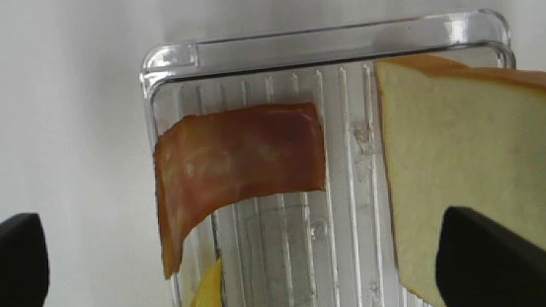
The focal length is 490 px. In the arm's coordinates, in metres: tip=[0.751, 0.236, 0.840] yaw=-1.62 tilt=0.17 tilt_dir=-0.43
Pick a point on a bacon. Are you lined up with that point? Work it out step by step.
Bacon: at (218, 160)
Spot straight below the gripper: (222, 140)
Error right in the picture ≈ -0.002 m
Error up in the picture ≈ -0.009 m
Picture right, in the arm's axes = (cos(yaw), sin(yaw)) = (cos(-1.62), sin(-1.62)) = (-0.049, -0.999)
Picture up, in the arm's axes = (-sin(yaw), cos(yaw)) = (0.999, -0.049)
Move = error right × picture right + error up × picture up = -0.002 × (-0.049, -0.999) + (-0.009) × (0.999, -0.049) = (-0.009, 0.002) m
New position = tip + move = (0.751, 0.236) + (-0.009, 0.002) = (0.742, 0.238) m
Length of the move = √((-0.009)² + 0.002²) = 0.009 m
Lined up (within 0.02 m)? 0.009 < 0.02, so yes
